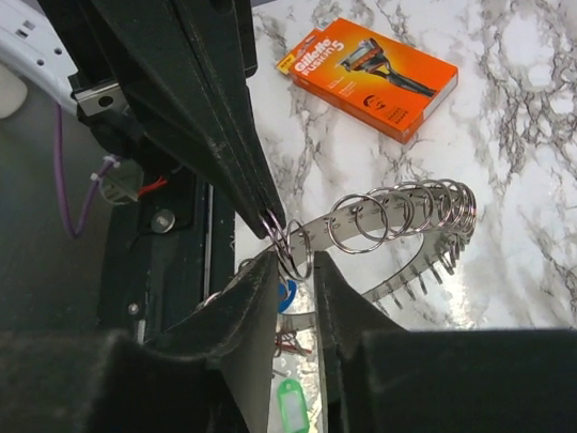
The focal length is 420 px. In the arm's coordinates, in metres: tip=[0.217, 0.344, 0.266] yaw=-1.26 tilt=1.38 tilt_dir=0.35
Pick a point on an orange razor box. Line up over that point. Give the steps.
Orange razor box: at (370, 75)
Spot straight below the gripper: (372, 363)
Gap right in the image ≈ 0.026 m
Gap up in the image ≈ 0.306 m
Image right, in the arm's axes = (cos(yaw), sin(yaw)) = (cos(-1.26), sin(-1.26)) = (0.306, -0.952)
Image up, in the arm's axes = (-sin(yaw), cos(yaw)) = (0.952, 0.306)
Move = gap right × image right + gap up × image up = 0.026 × (0.306, -0.952) + 0.306 × (0.952, 0.306) = (0.299, 0.069) m
New position = tip + move = (0.217, 0.344) + (0.299, 0.069) = (0.516, 0.413) m
Distance to move = √(0.299² + 0.069²) = 0.307 m
Lined up to begin with (within 0.02 m)? 0.307 ≥ 0.02, so no
